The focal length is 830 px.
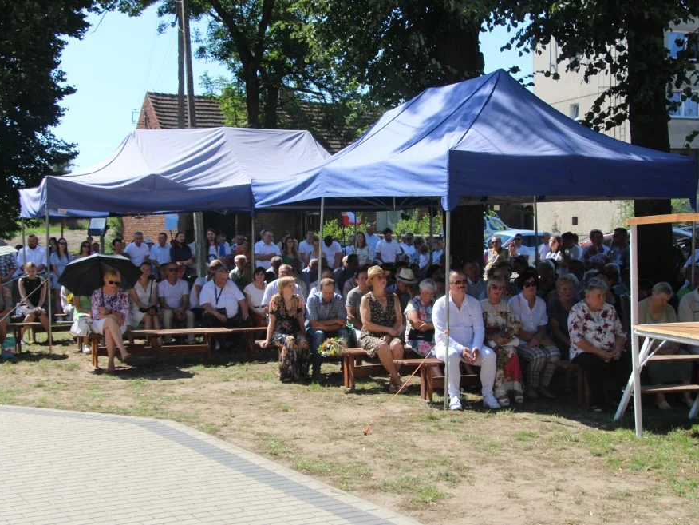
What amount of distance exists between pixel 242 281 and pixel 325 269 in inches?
83.3

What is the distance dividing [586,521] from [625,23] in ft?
29.8

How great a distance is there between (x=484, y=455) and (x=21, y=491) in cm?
355

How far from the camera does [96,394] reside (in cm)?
967

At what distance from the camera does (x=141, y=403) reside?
917 centimetres

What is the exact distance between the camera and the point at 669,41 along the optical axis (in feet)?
134

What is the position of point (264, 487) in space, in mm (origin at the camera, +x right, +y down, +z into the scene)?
(-605, 1597, 5893)

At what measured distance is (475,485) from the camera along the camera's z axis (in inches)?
237

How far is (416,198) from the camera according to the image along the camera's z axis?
46.2 ft

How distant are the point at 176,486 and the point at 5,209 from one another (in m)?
25.1

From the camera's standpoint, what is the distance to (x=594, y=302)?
28.6 feet

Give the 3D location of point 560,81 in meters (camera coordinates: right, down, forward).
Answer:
(10.70, -9.14, 41.79)

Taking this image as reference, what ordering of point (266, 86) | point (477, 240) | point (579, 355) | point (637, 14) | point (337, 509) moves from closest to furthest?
point (337, 509) → point (579, 355) → point (637, 14) → point (477, 240) → point (266, 86)

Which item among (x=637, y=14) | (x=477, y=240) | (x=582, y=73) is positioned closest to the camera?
(x=637, y=14)

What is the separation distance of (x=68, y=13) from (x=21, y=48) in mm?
2139

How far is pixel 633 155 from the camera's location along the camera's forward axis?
891 cm

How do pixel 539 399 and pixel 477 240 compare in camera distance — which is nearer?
pixel 539 399

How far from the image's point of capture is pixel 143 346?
1187 cm

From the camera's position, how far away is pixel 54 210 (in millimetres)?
12556

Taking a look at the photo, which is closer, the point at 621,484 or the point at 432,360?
the point at 621,484

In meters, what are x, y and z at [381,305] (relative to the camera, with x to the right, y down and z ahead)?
(0.37, 0.51, 9.75)

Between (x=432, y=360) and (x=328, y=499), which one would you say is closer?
(x=328, y=499)

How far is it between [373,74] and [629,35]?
185 inches
